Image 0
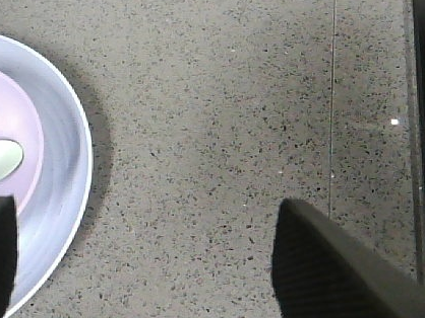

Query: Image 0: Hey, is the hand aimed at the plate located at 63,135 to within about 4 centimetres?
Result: nope
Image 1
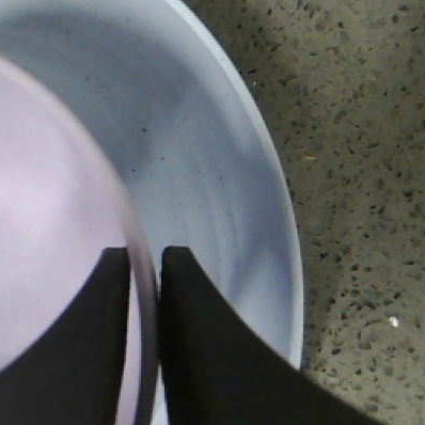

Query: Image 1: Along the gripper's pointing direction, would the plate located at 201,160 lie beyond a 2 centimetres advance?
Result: yep
